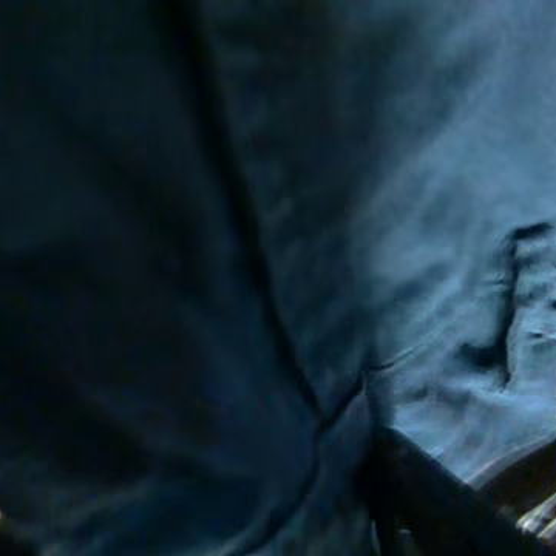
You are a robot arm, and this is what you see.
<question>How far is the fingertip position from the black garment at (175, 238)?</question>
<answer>Around 2.0 inches to the black garment at (175, 238).</answer>
